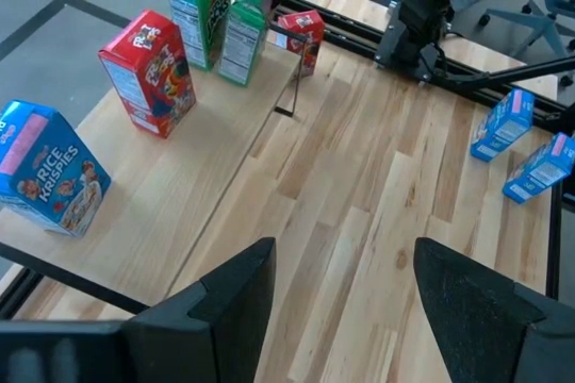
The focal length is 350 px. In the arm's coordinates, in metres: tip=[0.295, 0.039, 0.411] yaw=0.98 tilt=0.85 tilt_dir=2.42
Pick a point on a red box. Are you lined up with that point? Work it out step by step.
Red box: at (144, 62)
Going straight down, the gripper lands at: (284, 350)
Error right in the picture ≈ -0.158 m
Error up in the picture ≈ 0.231 m
Picture right, in the arm's axes = (cos(yaw), sin(yaw)) = (cos(0.98), sin(0.98)) = (0.557, 0.830)
Picture up, in the arm's axes = (-sin(yaw), cos(yaw)) = (-0.830, 0.557)
Move = error right · picture right + error up · picture up = -0.158 · (0.557, 0.830) + 0.231 · (-0.830, 0.557) = (-0.280, -0.002) m
Target = tip + move = (0.295, 0.039) + (-0.280, -0.002) = (0.015, 0.037) m
Distance to move = √((-0.280)² + (-0.002)²) = 0.280 m
Lined up (within 0.02 m)? 0.280 ≥ 0.02, so no
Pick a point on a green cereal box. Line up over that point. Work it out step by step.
Green cereal box: at (203, 42)
Going straight down, the gripper lands at: (284, 350)
Error right in the picture ≈ -0.127 m
Error up in the picture ≈ 0.337 m
Picture right, in the arm's axes = (cos(yaw), sin(yaw)) = (cos(0.98), sin(0.98)) = (0.557, 0.830)
Picture up, in the arm's axes = (-sin(yaw), cos(yaw)) = (-0.830, 0.557)
Move = error right · picture right + error up · picture up = -0.127 · (0.557, 0.830) + 0.337 · (-0.830, 0.557) = (-0.350, 0.082) m
Target = tip + move = (0.295, 0.039) + (-0.350, 0.082) = (-0.055, 0.121) m
Distance to move = √((-0.350)² + 0.082²) = 0.359 m
Lined up already (within 0.02 m)? 0.359 ≥ 0.02, so no
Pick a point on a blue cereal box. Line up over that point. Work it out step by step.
Blue cereal box: at (40, 171)
Going straight down, the gripper lands at: (284, 350)
Error right in the picture ≈ -0.221 m
Error up in the picture ≈ 0.117 m
Picture right, in the arm's axes = (cos(yaw), sin(yaw)) = (cos(0.98), sin(0.98)) = (0.557, 0.830)
Picture up, in the arm's axes = (-sin(yaw), cos(yaw)) = (-0.830, 0.557)
Move = error right · picture right + error up · picture up = -0.221 · (0.557, 0.830) + 0.117 · (-0.830, 0.557) = (-0.220, -0.118) m
Target = tip + move = (0.295, 0.039) + (-0.220, -0.118) = (0.075, -0.079) m
Distance to move = √((-0.220)² + (-0.118)²) = 0.250 m
Lined up already (within 0.02 m)? 0.250 ≥ 0.02, so no
